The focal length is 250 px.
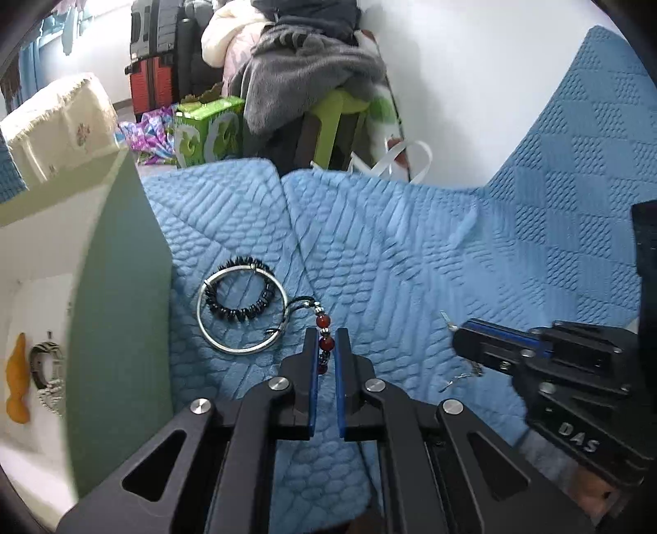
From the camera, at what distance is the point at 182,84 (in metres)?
0.84

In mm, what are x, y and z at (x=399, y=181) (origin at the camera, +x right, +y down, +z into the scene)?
(101, -122, 319)

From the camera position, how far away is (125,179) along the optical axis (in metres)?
0.09

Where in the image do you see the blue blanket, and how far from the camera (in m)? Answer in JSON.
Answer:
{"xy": [410, 254], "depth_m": 0.243}

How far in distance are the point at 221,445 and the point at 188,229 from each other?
0.630 feet

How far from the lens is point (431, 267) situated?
0.24 m

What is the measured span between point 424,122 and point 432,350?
2.051 feet

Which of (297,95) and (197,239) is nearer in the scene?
(197,239)

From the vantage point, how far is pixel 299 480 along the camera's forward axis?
0.382ft

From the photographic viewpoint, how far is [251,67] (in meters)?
0.47

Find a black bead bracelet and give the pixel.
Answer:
(240, 306)

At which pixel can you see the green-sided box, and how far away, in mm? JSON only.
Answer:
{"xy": [119, 312], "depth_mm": 81}

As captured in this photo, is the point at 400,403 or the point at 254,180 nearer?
the point at 400,403

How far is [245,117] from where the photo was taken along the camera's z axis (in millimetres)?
527

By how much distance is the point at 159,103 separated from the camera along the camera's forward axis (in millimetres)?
900

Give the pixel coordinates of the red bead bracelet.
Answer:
[324,328]

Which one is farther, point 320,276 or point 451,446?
point 320,276

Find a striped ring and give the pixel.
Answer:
(45,363)

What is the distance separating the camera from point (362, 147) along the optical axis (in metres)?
0.69

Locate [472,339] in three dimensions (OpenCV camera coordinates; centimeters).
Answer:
(8.2, 3.8, 12.0)

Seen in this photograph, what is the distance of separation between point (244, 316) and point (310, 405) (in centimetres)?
10.5

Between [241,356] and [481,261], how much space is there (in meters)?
0.29
